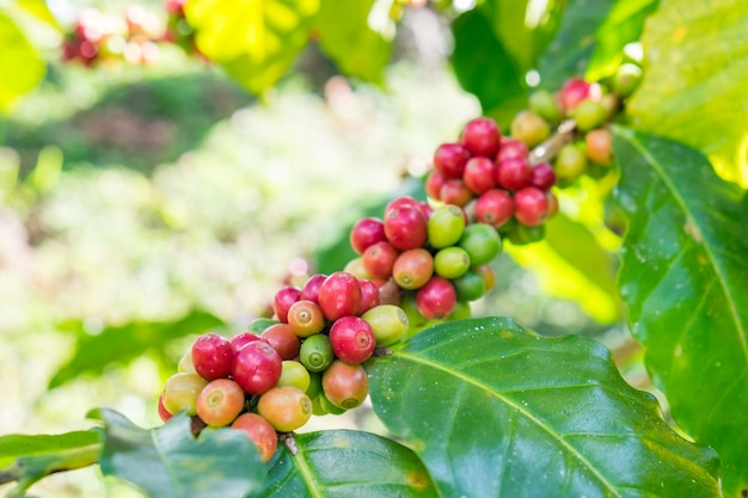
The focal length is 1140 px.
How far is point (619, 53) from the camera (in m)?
0.421
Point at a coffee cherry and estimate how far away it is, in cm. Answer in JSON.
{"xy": [257, 367], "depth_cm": 27.4}
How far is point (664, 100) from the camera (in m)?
0.379
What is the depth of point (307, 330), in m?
0.297
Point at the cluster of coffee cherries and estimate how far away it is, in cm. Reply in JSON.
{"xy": [286, 362], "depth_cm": 28.9}
